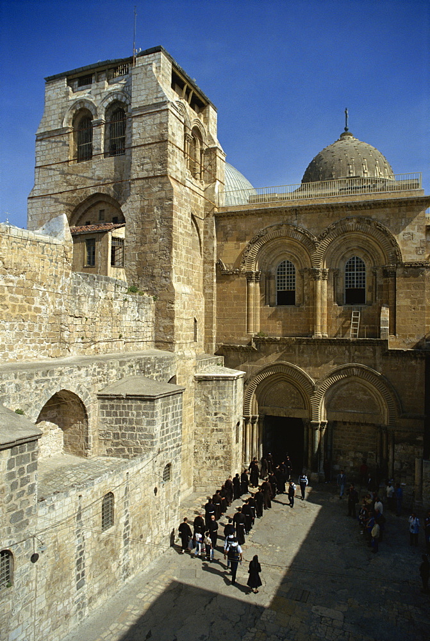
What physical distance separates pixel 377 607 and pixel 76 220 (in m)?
14.1

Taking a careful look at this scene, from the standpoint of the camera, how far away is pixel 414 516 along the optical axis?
11648 millimetres

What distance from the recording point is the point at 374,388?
15.6m

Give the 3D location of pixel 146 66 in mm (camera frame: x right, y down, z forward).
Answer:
(-2215, -8186, 15148)

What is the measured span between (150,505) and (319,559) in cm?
414

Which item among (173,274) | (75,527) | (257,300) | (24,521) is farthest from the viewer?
(257,300)

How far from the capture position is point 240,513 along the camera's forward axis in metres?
11.5

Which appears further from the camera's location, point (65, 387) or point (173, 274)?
point (173, 274)

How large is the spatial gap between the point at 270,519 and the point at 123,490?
528 cm

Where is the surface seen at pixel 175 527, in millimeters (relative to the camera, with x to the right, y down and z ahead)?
(-979, 5095, 11562)

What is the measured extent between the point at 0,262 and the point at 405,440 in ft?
42.4

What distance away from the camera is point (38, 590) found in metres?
7.25

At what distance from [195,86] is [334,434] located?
1361 centimetres

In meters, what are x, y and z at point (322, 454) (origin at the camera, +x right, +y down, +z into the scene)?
(3.71, 4.62, 16.16)

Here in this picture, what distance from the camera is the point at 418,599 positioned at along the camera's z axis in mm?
9484

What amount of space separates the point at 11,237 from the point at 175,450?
6.29 m

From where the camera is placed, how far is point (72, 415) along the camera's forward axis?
410 inches

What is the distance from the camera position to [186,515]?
1291 cm

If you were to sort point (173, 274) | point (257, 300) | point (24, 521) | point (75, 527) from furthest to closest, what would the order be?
1. point (257, 300)
2. point (173, 274)
3. point (75, 527)
4. point (24, 521)

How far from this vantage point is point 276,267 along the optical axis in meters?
17.5

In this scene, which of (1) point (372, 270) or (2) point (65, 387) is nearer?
(2) point (65, 387)

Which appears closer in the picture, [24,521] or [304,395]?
[24,521]

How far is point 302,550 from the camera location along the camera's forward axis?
1131cm
